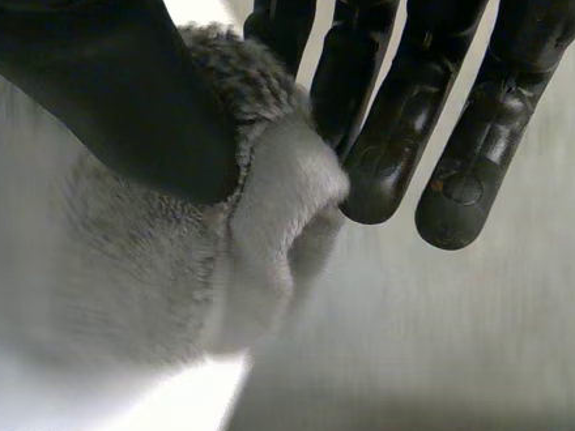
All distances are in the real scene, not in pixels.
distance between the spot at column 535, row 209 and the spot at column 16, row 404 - 60 cm
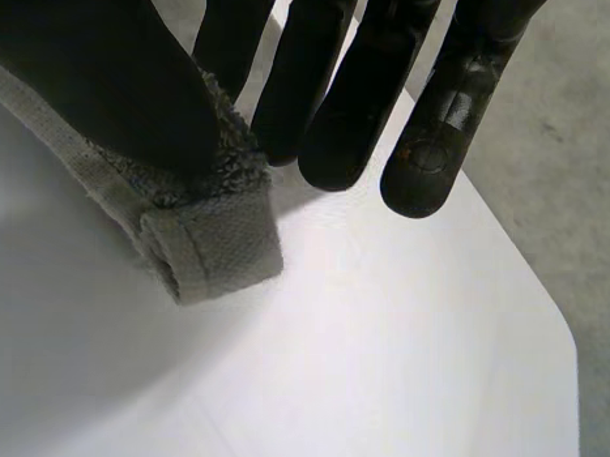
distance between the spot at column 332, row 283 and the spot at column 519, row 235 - 45 cm
